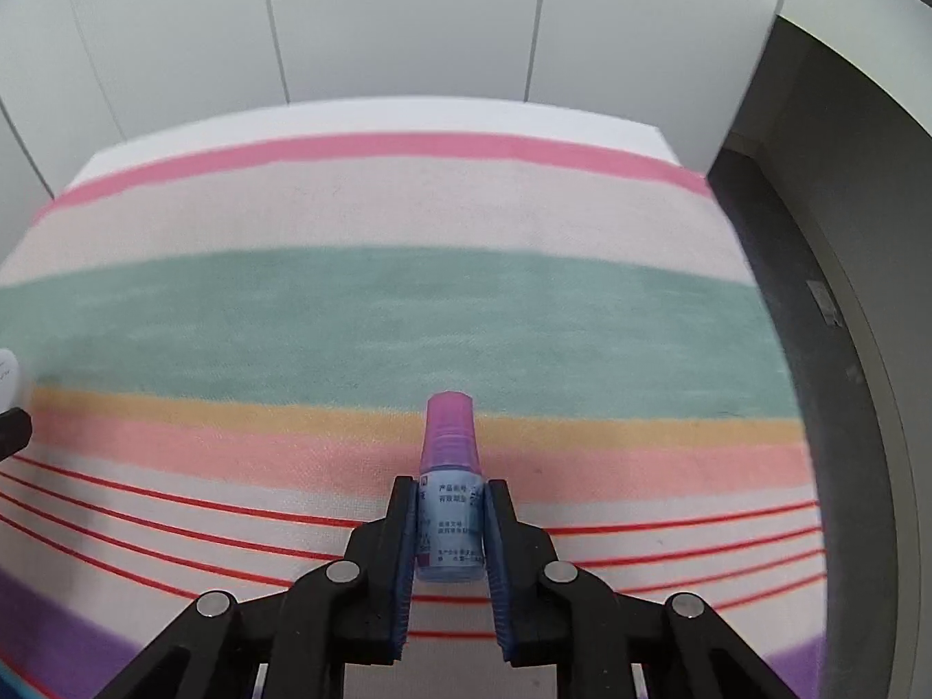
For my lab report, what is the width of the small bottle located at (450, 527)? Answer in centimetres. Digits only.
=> 1.8
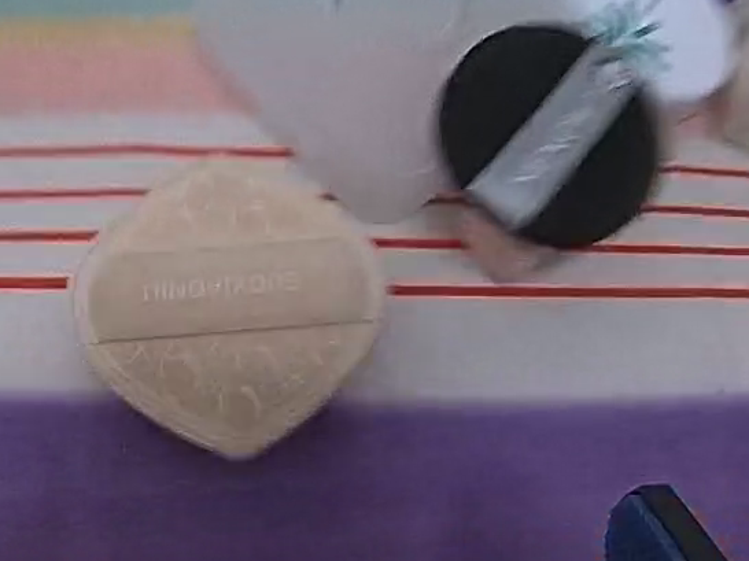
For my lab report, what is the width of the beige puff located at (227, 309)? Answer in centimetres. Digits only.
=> 6.3
